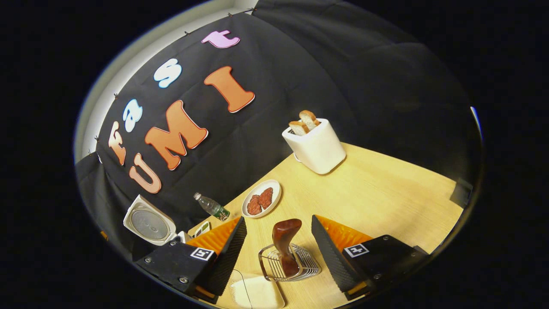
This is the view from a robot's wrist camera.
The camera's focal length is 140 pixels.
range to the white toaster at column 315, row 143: 36.1 cm
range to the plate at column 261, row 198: 52.6 cm
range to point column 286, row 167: 65.5 cm
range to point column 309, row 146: 36.6 cm
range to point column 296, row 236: 29.3 cm
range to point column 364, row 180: 29.8 cm
